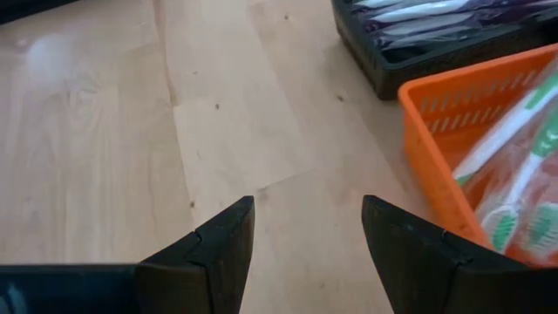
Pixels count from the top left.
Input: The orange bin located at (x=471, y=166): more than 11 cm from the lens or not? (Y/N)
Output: Y
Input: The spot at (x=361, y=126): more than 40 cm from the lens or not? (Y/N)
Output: N
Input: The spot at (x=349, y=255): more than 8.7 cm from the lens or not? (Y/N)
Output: Y
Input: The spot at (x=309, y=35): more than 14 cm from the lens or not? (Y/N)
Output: Y
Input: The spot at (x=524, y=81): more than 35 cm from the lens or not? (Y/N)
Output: N
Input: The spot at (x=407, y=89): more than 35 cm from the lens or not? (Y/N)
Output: N
